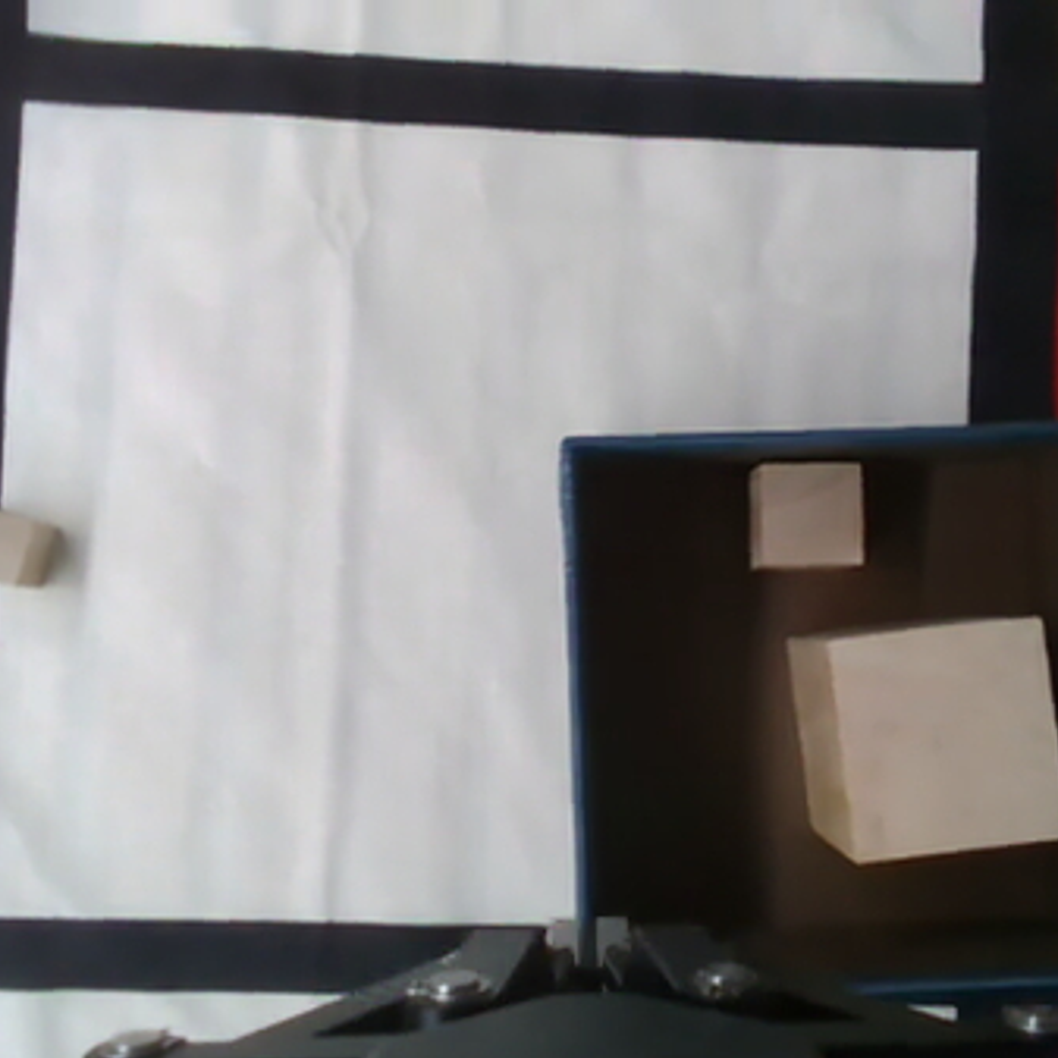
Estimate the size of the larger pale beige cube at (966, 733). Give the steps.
Actual size ≈ 7.0 cm
Endpoints: (804, 754), (1057, 722)
Size in the image = √((1057 − 804)² + (754 − 722)²) = 255 px
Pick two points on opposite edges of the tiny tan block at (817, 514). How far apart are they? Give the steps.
Actual size ≈ 3.2 cm
Endpoints: (751, 514), (861, 514)
Size in the image = 861 − 751 = 110 px
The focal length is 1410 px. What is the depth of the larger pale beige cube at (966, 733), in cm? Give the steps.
Depth = focal length × actual size ÷ size in the image = 1410 × 7.0 ÷ 255 = 38.7 cm
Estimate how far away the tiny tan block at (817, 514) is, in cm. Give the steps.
Depth = focal length × actual size ÷ size in the image = 1410 × 3.2 ÷ 110 = 41.0 cm
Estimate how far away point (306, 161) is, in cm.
43.7
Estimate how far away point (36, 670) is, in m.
0.42
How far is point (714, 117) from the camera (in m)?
0.44
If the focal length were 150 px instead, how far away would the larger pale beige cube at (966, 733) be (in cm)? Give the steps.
Depth = focal length × actual size ÷ size in the image = 150 × 7.0 ÷ 255 = 4.1 cm
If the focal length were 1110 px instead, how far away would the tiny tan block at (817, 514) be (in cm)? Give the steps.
Depth = focal length × actual size ÷ size in the image = 1110 × 3.2 ÷ 110 = 32.3 cm
